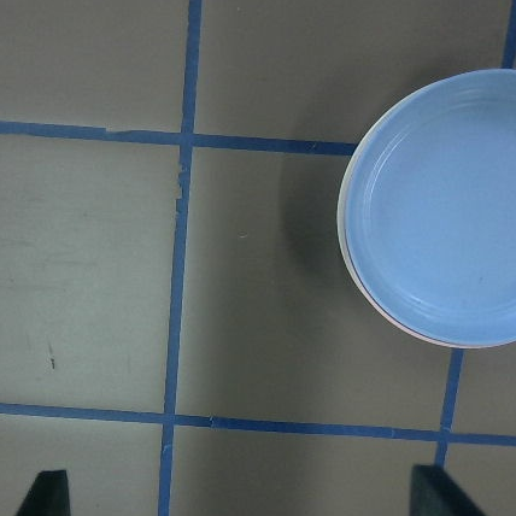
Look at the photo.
I want to know the distance between the gripper fingertips and the light blue plate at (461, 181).
=> 14.4in
